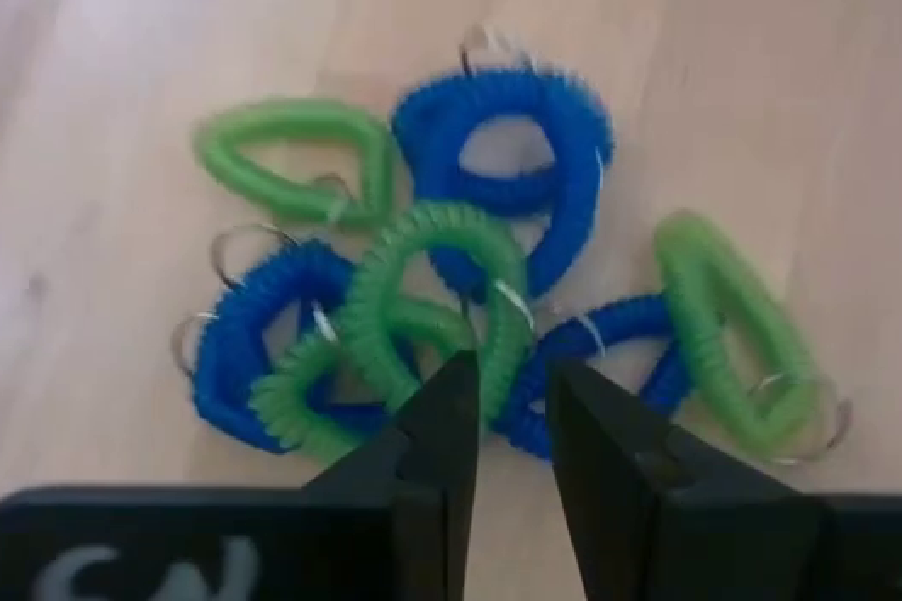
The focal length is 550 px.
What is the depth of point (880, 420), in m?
0.136
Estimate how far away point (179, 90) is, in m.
0.168
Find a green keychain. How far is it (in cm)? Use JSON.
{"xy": [714, 289], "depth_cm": 13.8}
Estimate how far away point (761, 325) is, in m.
0.134
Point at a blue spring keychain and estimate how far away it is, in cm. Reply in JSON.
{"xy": [469, 97], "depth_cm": 13.8}
